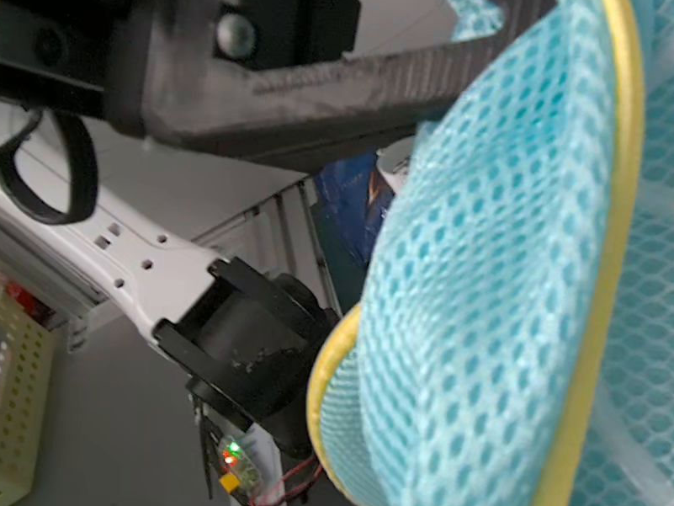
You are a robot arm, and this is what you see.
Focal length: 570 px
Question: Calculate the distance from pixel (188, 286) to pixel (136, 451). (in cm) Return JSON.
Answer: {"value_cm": 24.6}

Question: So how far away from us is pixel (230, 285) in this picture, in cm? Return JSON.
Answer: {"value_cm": 36.2}

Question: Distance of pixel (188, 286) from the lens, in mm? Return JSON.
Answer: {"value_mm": 365}

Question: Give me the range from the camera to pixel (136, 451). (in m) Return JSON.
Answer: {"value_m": 0.542}

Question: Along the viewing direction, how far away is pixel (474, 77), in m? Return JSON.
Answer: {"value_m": 0.095}

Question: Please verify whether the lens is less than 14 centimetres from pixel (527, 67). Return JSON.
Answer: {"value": true}

